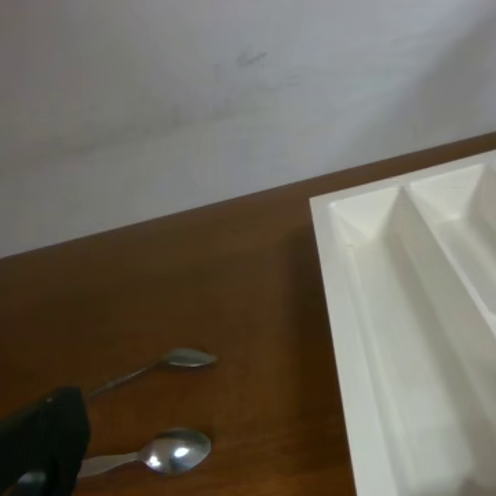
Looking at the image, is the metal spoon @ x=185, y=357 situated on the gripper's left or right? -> left
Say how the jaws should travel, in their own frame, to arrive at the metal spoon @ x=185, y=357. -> left: 94 mm; down: 167 mm; forward: 217 mm
